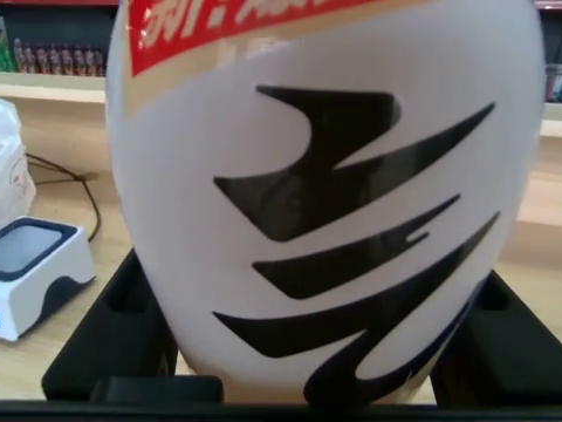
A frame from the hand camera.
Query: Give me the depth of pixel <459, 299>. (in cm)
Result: Approx. 7 cm.
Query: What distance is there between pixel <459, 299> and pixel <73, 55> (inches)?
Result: Approx. 93 in.
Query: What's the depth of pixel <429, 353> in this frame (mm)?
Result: Approx. 73 mm.
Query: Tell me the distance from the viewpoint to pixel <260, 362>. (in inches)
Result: Approx. 3 in.
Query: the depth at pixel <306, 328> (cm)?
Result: Approx. 6 cm.
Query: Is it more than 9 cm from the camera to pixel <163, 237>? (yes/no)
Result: No.
